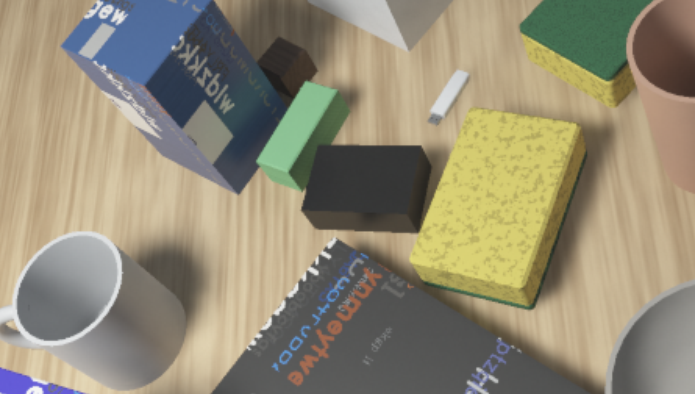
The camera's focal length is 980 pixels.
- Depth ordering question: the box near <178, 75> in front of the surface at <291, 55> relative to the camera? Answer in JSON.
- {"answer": true}
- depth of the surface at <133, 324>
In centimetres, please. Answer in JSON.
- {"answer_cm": 58.9}
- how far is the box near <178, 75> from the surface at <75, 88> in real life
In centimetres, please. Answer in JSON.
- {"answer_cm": 22.9}
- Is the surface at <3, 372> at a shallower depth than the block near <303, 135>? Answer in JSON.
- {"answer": true}
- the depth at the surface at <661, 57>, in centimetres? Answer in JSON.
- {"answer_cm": 53.6}
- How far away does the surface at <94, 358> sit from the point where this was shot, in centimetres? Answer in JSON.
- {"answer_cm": 58.8}
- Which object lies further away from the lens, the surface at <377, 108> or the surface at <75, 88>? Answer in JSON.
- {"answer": "surface at <75, 88>"}
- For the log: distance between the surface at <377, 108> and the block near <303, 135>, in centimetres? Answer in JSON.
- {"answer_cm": 6.0}
